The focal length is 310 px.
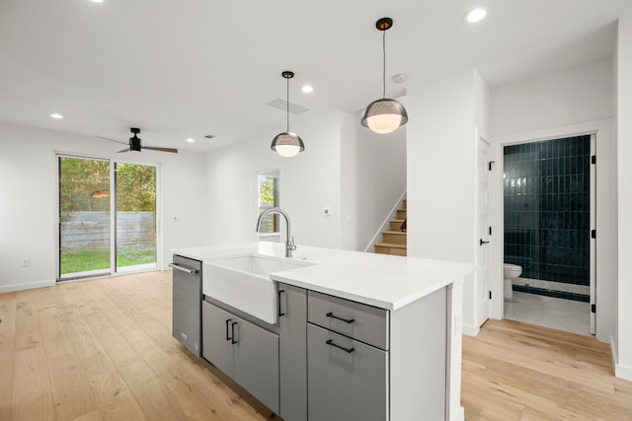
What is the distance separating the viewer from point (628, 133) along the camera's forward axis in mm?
2258

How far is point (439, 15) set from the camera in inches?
87.8

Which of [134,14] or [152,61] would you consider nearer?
[134,14]

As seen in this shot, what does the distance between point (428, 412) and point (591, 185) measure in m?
2.96

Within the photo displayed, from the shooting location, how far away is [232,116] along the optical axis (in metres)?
4.62

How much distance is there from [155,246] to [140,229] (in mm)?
487

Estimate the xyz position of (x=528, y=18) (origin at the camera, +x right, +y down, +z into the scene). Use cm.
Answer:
(158, -143, 227)

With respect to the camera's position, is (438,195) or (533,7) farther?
(438,195)

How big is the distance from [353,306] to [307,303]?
11.0 inches

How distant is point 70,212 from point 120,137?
1.61 meters

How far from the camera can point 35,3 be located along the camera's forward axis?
2.07m

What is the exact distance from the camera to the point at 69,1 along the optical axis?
6.73 feet

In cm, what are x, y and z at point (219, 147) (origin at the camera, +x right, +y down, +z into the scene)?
(-211, -139, 670)

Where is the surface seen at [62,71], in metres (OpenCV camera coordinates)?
(-2.53, -1.39, 3.05)

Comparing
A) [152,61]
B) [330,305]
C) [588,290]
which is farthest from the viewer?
[588,290]

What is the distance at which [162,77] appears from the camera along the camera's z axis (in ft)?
10.6

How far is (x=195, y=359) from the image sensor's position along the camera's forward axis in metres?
2.60

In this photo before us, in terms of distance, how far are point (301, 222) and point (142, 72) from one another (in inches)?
113

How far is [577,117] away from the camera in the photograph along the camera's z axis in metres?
3.03

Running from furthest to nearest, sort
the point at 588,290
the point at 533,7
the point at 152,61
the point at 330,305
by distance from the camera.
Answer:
the point at 588,290, the point at 152,61, the point at 533,7, the point at 330,305

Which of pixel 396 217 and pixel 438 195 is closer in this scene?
pixel 438 195

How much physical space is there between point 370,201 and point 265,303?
134 inches

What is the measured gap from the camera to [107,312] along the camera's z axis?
3.85 meters
